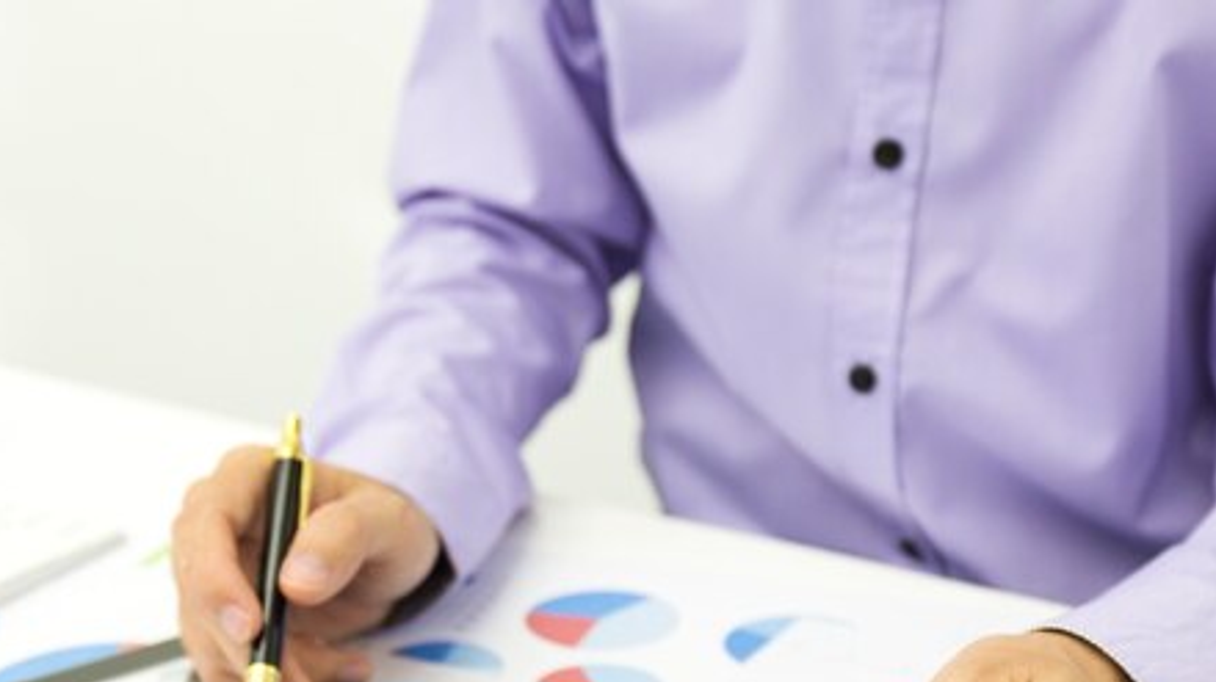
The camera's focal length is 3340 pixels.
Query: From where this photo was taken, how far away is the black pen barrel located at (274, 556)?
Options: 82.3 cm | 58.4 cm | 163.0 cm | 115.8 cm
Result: 115.8 cm
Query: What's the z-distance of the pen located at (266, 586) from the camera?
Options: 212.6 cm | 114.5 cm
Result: 114.5 cm
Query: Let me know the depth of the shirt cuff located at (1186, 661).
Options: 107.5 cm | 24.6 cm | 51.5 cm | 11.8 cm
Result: 107.5 cm
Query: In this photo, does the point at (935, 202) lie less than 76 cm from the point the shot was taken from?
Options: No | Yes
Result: No
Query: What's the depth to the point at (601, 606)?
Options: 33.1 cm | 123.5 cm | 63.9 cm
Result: 123.5 cm
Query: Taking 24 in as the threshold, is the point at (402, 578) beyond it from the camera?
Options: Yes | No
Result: Yes
